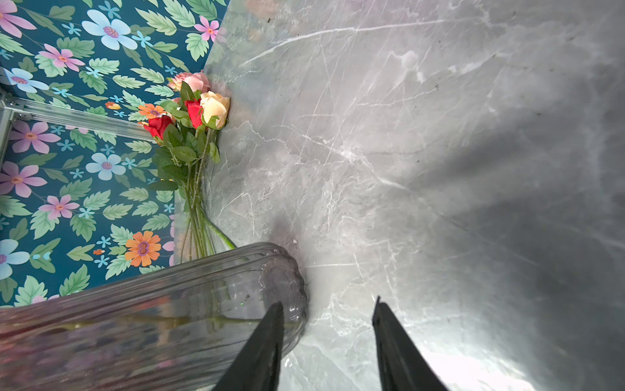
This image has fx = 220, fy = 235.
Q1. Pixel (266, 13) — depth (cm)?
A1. Depth: 31.5 centimetres.

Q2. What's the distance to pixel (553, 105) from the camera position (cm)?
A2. Estimated at 9.6 centimetres.

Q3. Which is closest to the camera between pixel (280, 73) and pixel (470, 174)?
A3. Pixel (470, 174), I think.

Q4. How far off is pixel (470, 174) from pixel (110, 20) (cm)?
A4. About 70.3 centimetres, straight-line.

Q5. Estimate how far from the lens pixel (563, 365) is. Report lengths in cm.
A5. Looks like 8.8 centimetres.

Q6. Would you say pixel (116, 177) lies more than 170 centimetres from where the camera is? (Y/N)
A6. N

